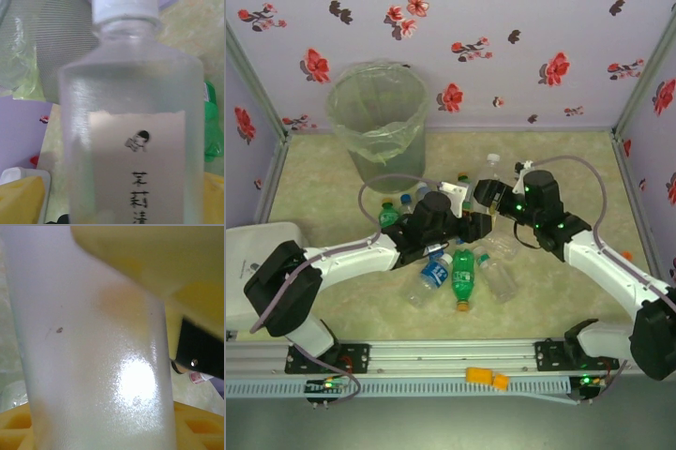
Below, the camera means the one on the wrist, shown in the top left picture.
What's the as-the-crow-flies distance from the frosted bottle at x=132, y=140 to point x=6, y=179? 67.6 centimeters
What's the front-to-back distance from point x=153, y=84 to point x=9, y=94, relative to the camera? 24.9 centimeters
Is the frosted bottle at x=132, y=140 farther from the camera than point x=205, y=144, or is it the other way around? point x=205, y=144
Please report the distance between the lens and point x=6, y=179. 59.7 centimeters
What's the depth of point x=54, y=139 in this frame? 63.8 centimeters
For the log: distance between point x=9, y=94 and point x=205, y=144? 31.0 centimeters
